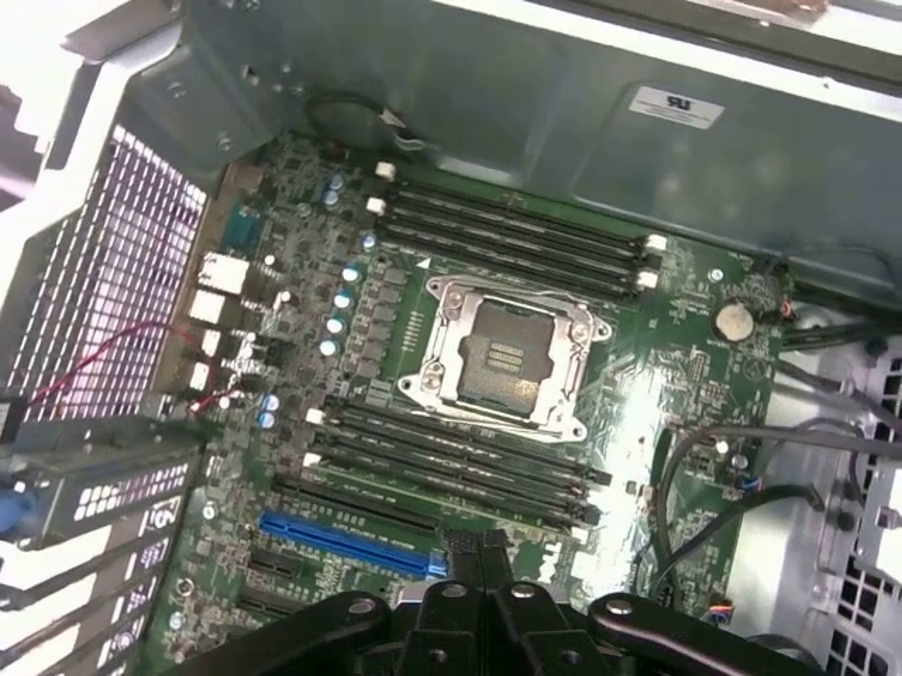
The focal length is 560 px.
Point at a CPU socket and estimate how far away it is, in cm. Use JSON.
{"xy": [505, 359], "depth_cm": 29.8}
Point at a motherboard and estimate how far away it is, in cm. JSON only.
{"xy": [455, 352], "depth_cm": 29.5}
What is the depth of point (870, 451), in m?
0.229
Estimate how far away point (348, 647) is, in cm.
9.3
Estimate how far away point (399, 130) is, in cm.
28.0
